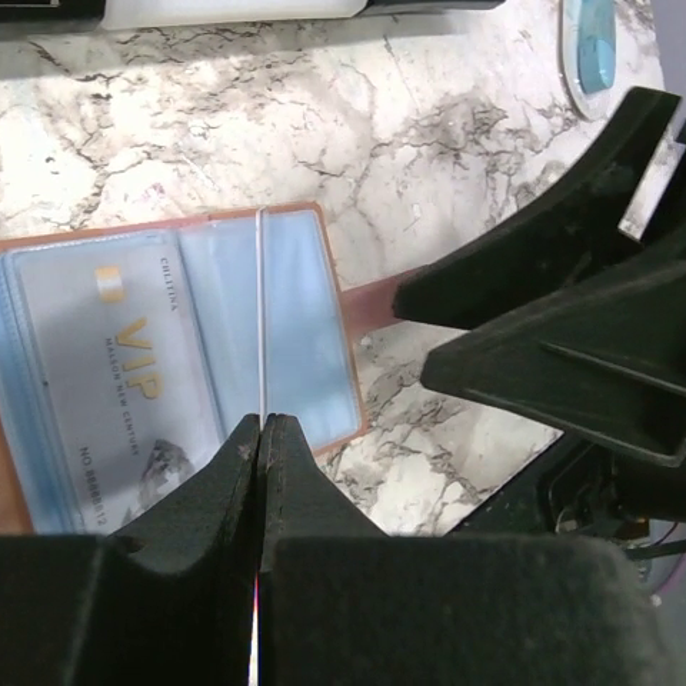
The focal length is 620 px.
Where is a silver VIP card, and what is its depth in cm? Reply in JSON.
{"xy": [102, 286], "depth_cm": 19.5}
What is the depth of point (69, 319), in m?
0.187
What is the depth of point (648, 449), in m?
0.186
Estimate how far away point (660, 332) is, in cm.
18.3
